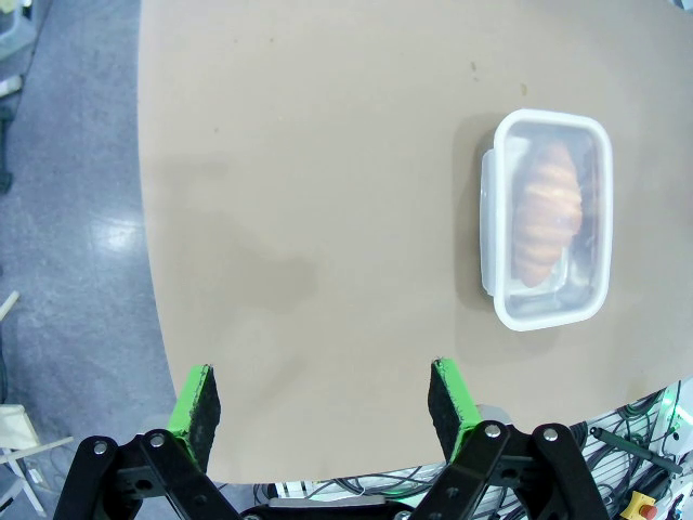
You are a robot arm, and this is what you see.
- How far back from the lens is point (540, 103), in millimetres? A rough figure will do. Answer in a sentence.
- The depth is 346 millimetres.
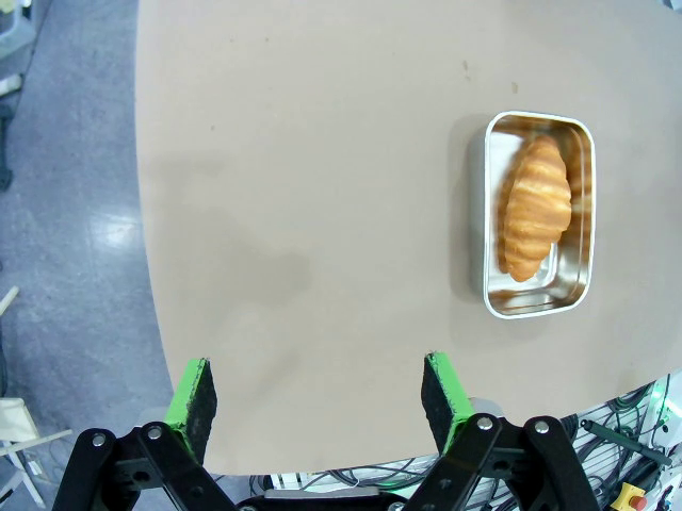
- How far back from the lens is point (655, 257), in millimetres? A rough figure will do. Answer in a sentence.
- The depth is 400 millimetres.
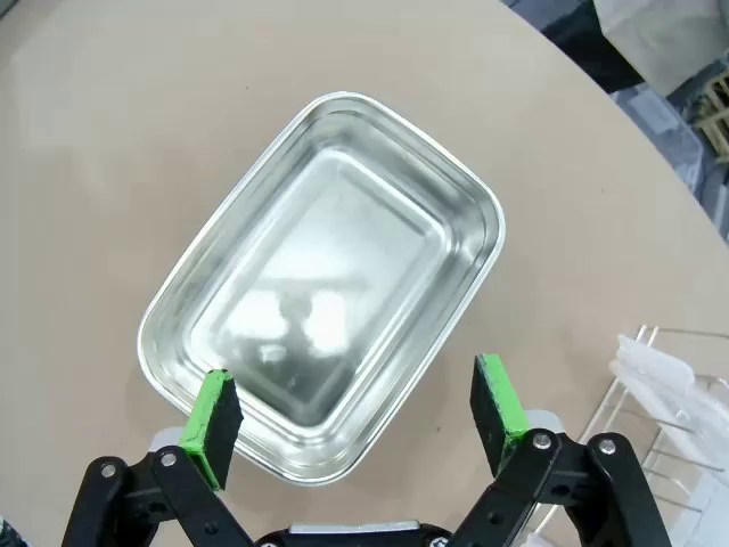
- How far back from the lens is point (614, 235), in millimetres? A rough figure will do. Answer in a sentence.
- The depth is 294 millimetres.
